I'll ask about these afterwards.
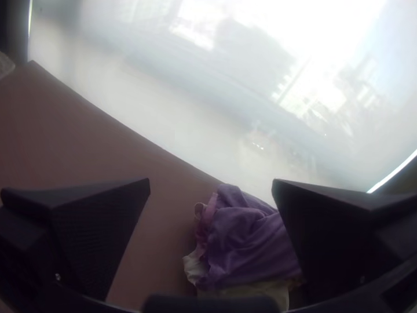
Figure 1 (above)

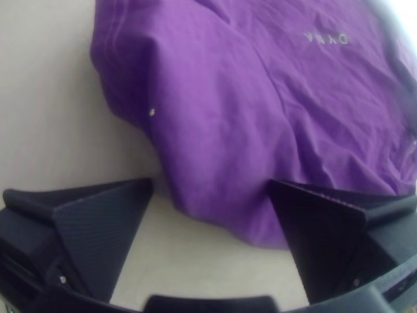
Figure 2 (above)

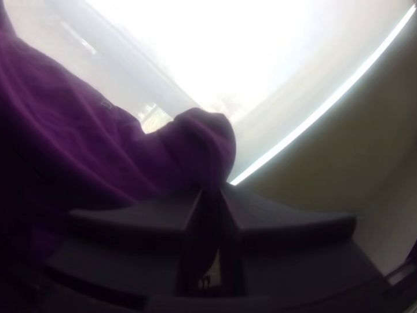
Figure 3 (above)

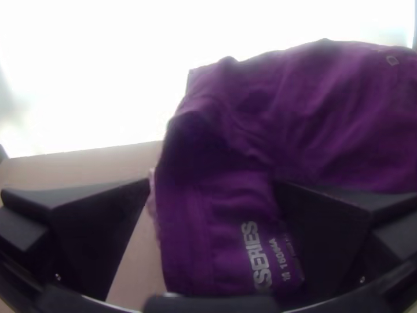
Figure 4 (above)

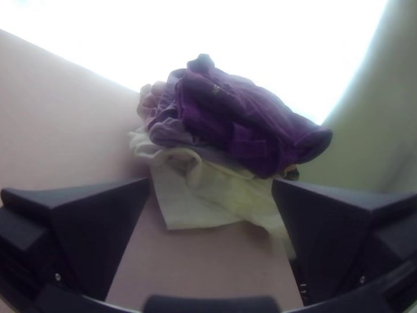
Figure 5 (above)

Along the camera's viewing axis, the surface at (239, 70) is 618 millimetres out.
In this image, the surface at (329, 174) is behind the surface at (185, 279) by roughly 709 millimetres.
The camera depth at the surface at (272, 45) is 572 millimetres.
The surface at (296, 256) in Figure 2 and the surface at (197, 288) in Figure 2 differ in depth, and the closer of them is the surface at (296, 256) in Figure 2.
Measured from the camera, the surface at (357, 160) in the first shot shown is 555 millimetres away.
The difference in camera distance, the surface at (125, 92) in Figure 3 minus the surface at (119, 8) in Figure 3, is 107 millimetres.
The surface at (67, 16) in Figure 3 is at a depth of 242 millimetres.
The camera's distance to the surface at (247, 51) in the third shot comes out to 370 millimetres.
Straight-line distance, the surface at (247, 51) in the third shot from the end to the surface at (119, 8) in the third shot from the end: 278 millimetres.
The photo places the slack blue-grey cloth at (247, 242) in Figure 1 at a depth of 361 millimetres.
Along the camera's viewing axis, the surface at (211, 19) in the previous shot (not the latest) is 324 millimetres out.
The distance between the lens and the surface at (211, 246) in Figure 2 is 122 millimetres.
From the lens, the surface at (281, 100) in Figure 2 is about 121 millimetres away.
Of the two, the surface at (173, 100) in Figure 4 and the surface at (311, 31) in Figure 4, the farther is the surface at (173, 100) in Figure 4.
